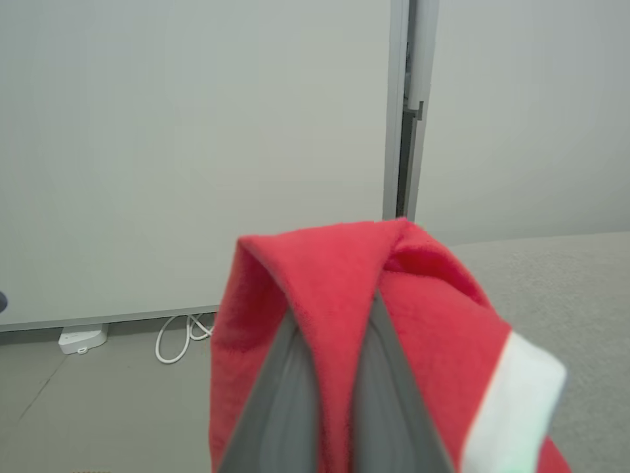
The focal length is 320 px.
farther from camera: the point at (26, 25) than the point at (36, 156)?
Nope.
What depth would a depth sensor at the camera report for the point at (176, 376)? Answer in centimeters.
68.9
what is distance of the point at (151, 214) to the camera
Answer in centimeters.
63.4
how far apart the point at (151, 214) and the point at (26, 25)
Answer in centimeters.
33.6
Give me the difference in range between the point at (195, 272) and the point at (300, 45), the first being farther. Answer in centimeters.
19.5
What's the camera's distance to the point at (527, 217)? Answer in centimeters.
69.5
